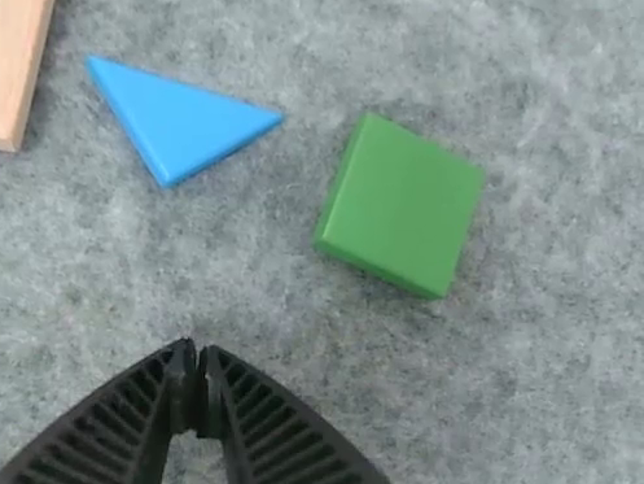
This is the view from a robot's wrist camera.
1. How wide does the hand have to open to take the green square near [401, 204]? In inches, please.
1.4 in
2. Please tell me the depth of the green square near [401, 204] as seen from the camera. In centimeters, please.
14.3 cm
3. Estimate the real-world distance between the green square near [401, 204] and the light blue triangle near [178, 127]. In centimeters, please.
5.7 cm
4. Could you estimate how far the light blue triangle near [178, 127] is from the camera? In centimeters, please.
13.5 cm
